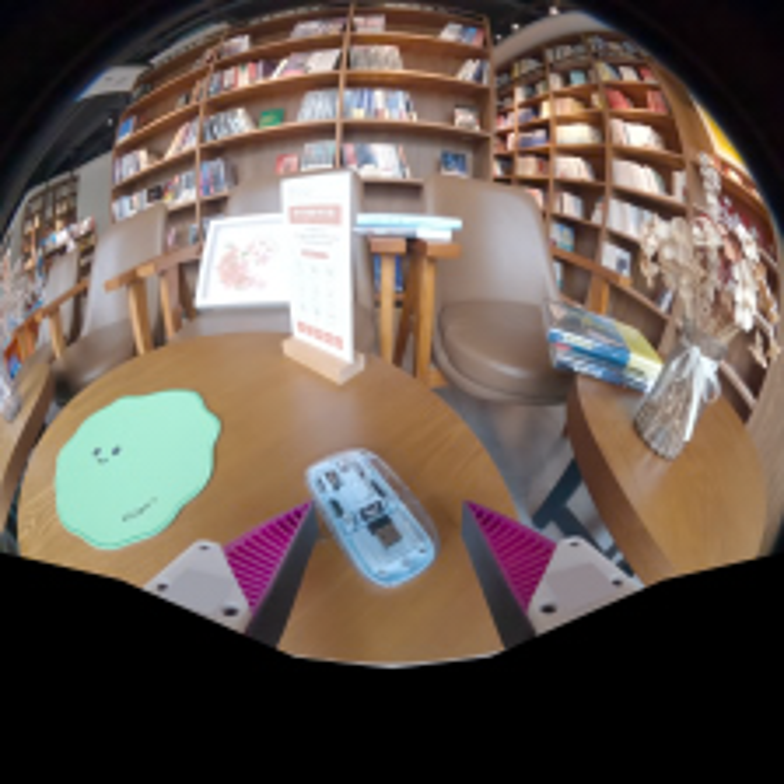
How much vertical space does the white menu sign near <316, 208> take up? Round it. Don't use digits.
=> Twenty-one centimetres.
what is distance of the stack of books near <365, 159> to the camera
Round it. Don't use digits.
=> One hundred thirty-three centimetres.
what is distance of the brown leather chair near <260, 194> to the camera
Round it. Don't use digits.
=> Seventy-six centimetres.
